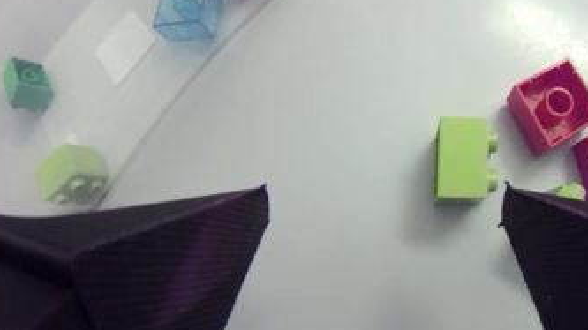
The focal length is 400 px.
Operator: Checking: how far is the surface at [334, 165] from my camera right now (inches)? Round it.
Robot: The depth is 7 in.
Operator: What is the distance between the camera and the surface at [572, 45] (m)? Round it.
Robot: Roughly 0.16 m.
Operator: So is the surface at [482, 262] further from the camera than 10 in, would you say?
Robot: nope
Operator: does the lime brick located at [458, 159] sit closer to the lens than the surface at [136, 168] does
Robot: yep
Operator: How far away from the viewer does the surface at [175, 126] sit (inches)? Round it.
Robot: Looks like 8 in.
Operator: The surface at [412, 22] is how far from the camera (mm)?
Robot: It's roughly 187 mm from the lens.
